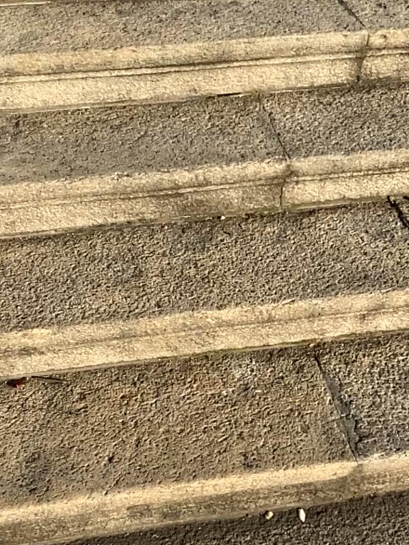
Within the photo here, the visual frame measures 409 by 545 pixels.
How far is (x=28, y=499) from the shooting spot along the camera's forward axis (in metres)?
1.49

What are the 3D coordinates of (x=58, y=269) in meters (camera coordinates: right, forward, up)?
(-0.29, 1.82, 0.00)

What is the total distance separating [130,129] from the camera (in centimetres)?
201

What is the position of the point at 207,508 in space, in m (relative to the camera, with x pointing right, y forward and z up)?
(0.00, 1.56, -0.41)

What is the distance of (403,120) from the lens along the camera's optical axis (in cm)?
204

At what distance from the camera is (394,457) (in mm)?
1565

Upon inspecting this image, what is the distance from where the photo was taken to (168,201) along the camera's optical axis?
75.1 inches

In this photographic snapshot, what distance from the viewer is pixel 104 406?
1.68 meters

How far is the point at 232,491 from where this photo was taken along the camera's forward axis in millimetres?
1536

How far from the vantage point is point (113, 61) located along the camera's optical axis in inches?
81.8

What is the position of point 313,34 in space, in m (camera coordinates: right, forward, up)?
(0.25, 2.13, 0.54)

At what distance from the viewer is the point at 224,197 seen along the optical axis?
6.27ft
